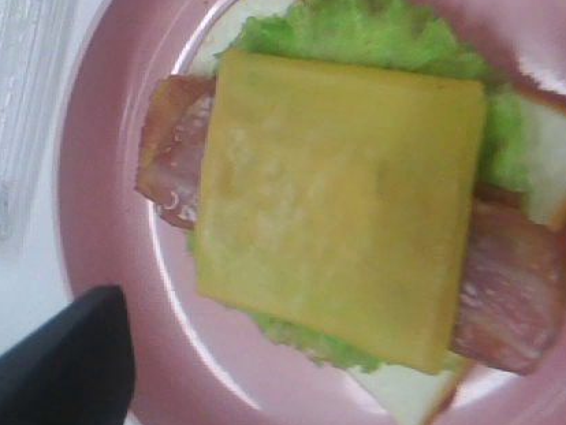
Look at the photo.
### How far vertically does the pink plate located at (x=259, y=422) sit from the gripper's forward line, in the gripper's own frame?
0.103 meters down

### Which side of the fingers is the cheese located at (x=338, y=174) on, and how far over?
0.001 meters to the left

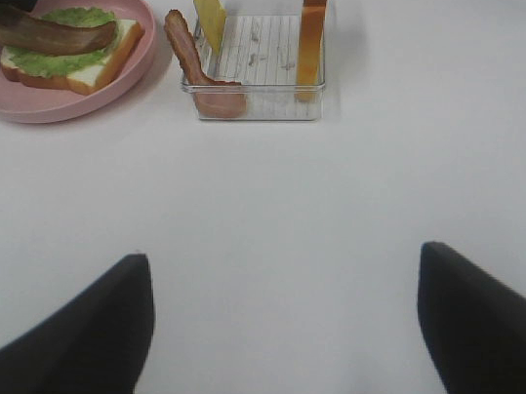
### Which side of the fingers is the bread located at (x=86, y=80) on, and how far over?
0.181 meters to the left

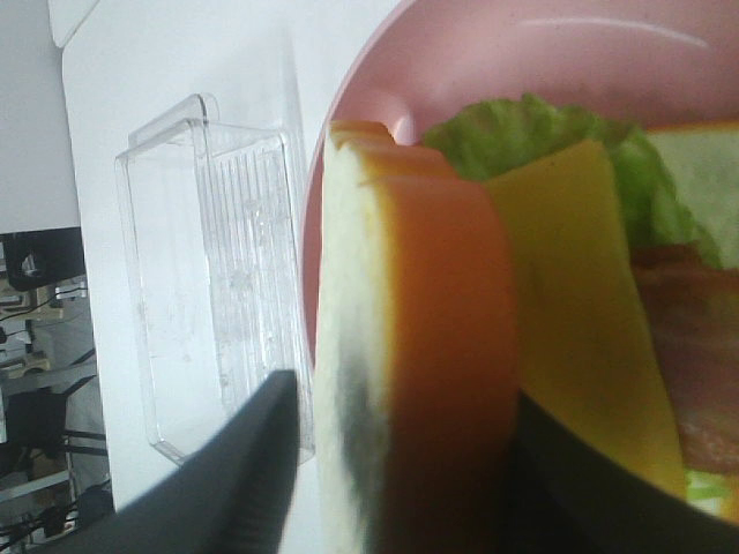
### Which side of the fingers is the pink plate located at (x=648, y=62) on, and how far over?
0.069 meters to the right

